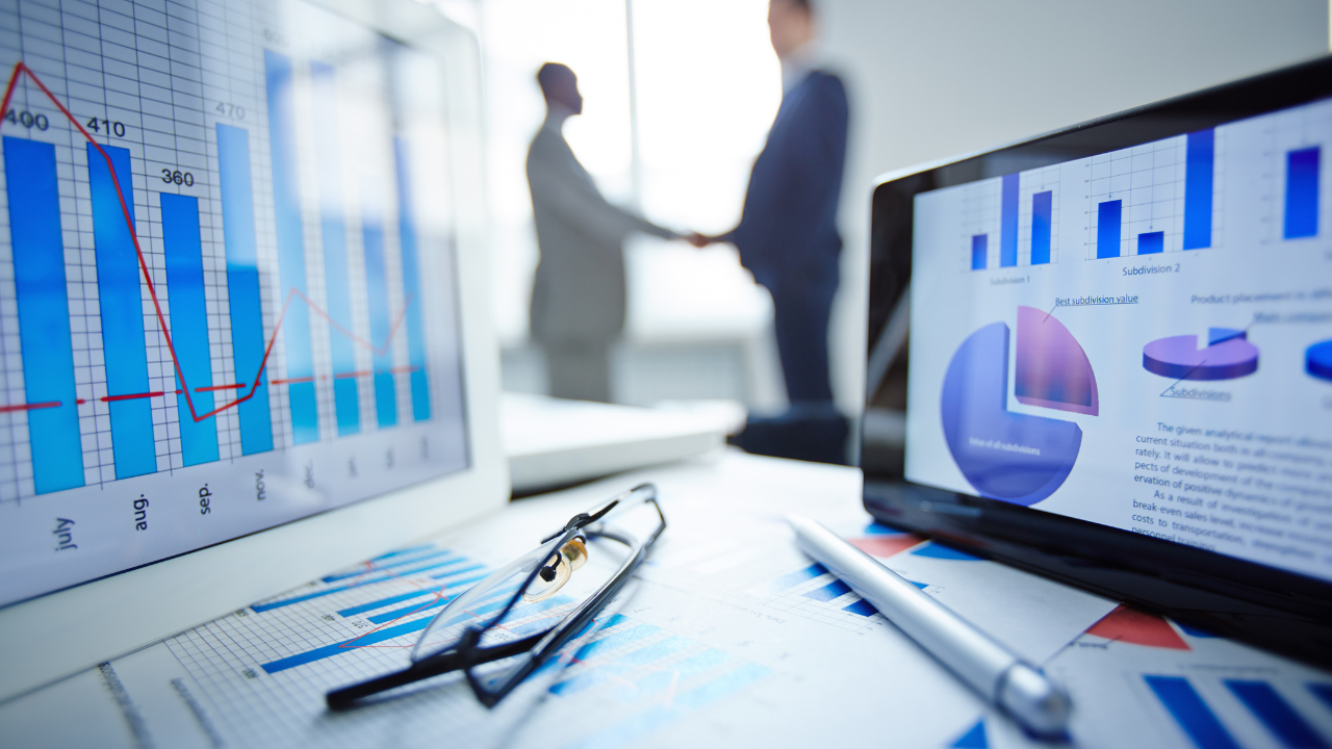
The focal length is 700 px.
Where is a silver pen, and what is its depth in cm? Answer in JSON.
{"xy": [941, 631], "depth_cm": 19.4}
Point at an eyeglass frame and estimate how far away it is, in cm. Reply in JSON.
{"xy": [531, 643], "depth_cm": 20.3}
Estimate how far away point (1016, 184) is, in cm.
24.7
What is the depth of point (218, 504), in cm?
22.8
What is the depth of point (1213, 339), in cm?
20.1
